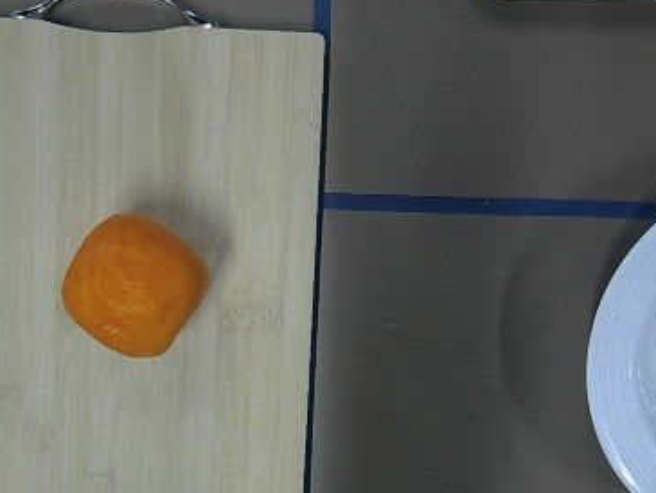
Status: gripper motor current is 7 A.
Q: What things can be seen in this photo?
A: Orange object, wooden board with metal handle, white plate, blue lines on a grey surface
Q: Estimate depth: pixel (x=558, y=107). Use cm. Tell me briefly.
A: 49.0 centimetres from the camera.
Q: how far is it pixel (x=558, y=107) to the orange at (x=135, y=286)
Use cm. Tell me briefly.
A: Just about 26.2 centimetres.
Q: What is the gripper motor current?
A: The gripper motor current is 7 A.
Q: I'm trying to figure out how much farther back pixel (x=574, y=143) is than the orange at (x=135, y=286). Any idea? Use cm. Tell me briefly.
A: That's about 6.9 centimetres.
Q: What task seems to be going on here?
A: It isn't certain, but it may be picking up the orange object from the board, perhaps to move it to the plate.
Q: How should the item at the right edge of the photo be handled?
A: Gently, as it may break
